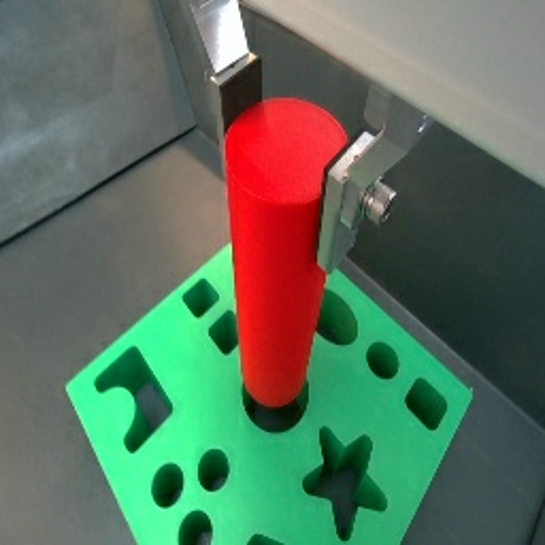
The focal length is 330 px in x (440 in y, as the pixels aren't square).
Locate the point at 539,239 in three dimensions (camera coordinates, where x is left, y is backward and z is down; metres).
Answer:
(-0.207, -0.249, -0.019)

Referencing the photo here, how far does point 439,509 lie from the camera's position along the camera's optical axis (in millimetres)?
260

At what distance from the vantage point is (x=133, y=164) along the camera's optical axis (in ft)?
1.580

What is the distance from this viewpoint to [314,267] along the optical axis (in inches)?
6.01

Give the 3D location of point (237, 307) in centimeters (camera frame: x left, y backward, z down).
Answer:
(1.6, -18.9, 1.5)

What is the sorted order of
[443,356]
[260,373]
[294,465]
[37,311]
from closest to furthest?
1. [260,373]
2. [294,465]
3. [443,356]
4. [37,311]

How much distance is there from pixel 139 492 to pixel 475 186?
0.307m

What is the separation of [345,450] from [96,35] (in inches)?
19.86

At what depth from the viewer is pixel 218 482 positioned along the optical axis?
0.261 metres

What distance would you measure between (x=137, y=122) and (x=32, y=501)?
14.71 inches

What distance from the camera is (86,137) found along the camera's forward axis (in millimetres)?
448

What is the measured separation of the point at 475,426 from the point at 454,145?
18.6 cm

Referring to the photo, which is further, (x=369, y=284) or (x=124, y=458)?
(x=369, y=284)

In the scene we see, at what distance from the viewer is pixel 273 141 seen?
0.453ft

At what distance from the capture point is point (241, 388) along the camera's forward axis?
0.260 meters

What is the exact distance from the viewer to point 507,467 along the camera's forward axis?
0.908 ft

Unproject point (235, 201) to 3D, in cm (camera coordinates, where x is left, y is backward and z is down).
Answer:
(1.3, -13.7, -2.2)

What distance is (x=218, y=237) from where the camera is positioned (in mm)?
410

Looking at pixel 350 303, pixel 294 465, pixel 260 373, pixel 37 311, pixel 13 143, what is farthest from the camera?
pixel 13 143

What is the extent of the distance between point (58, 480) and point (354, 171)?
11.73 inches

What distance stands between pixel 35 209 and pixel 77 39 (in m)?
0.185

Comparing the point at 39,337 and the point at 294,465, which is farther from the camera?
the point at 39,337

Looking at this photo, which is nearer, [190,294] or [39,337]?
[190,294]
